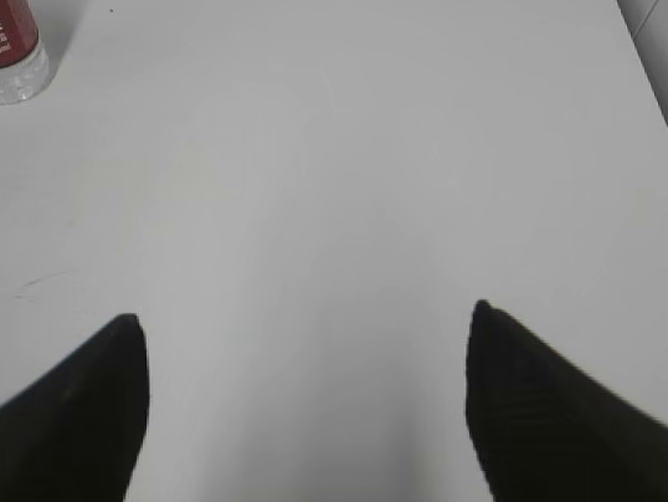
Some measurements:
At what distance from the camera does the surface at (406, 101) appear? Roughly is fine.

459 mm

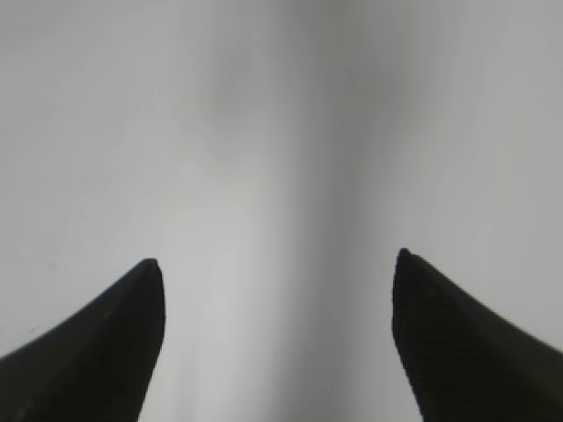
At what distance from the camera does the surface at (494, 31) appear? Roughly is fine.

250 mm

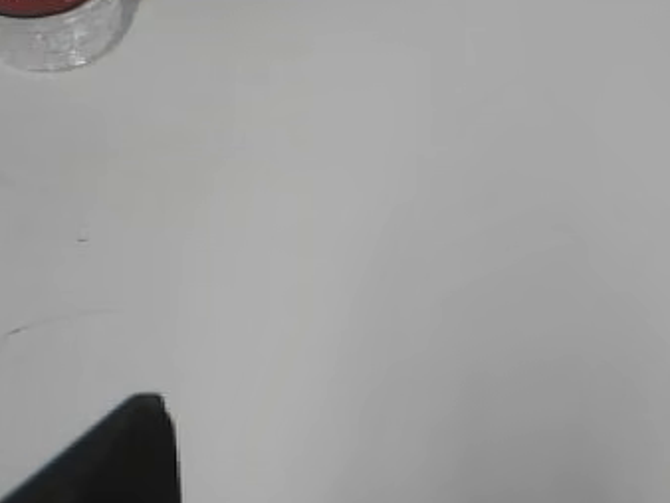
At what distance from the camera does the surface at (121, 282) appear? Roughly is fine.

390 mm

